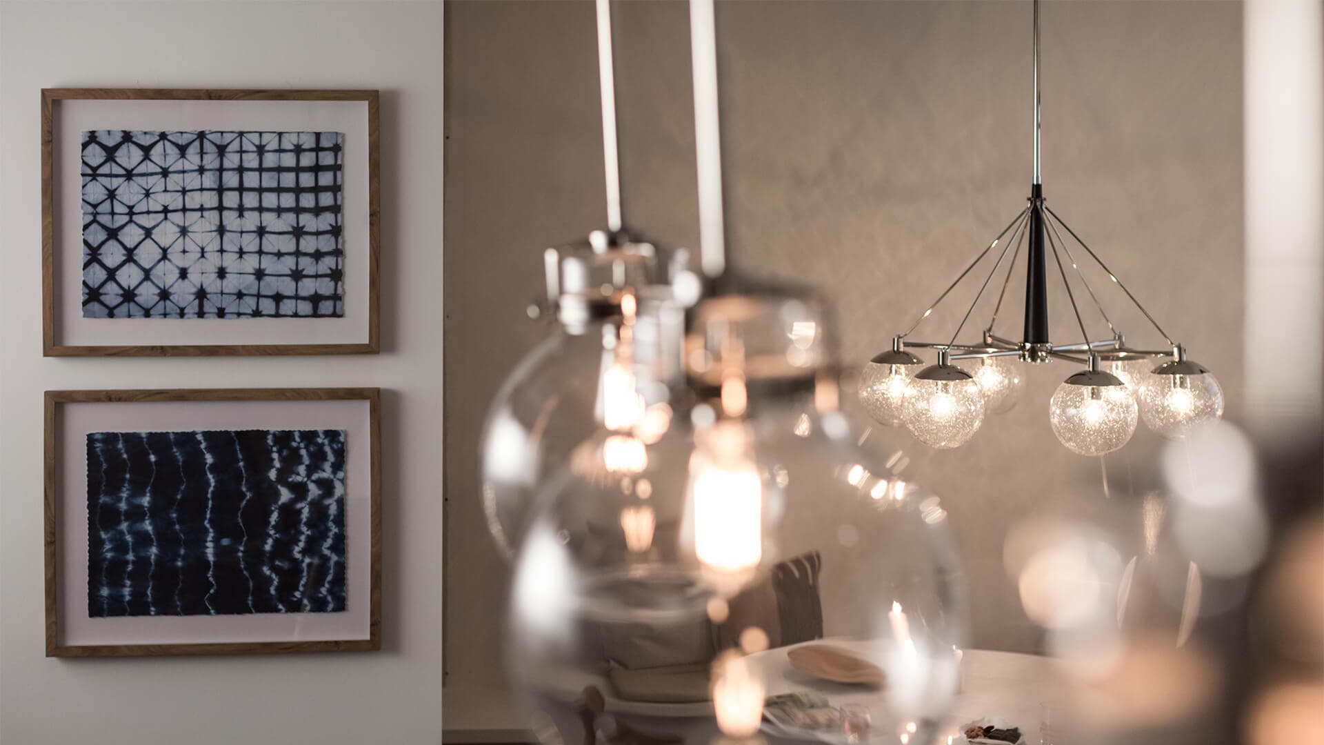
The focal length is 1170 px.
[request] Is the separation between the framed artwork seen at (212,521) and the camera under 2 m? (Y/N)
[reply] N
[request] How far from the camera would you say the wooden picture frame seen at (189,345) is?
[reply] 2.41 m
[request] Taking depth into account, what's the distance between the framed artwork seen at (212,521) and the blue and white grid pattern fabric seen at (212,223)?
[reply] 0.62 m
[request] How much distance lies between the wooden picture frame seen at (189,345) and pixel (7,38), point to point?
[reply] 0.73 m
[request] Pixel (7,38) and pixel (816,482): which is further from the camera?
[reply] pixel (7,38)
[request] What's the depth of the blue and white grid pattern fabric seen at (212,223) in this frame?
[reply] 2.41 m
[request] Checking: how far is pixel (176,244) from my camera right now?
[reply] 2.41 m
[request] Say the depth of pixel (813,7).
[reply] 2.59 m
